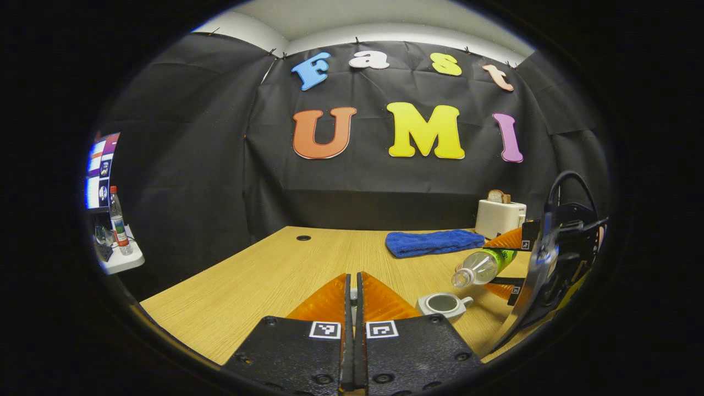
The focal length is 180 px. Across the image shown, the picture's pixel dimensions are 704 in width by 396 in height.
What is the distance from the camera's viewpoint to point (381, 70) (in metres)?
0.67

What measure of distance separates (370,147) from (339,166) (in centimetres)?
16.7

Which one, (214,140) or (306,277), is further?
(214,140)

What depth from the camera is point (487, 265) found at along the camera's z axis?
0.16 m

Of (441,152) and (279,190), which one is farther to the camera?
(279,190)

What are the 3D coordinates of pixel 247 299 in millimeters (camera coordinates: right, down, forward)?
(-187, 195, 224)

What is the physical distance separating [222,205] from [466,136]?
1180 millimetres

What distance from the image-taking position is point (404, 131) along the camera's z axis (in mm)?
681

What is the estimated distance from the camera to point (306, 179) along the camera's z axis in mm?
751

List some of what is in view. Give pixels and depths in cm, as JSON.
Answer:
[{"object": "white toaster", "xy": [499, 218], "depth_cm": 45.0}, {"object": "folded blue towel", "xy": [432, 242], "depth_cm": 46.9}]

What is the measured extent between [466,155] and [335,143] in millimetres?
592

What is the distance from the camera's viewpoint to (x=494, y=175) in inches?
24.03

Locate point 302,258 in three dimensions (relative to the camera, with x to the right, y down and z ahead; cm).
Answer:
(-13.4, 17.2, 43.8)

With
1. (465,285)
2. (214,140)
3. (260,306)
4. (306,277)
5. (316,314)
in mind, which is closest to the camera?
(316,314)

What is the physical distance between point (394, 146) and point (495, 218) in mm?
522

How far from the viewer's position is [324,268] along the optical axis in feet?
1.29

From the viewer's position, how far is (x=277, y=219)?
31.87 inches

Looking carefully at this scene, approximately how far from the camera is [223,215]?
0.66 metres
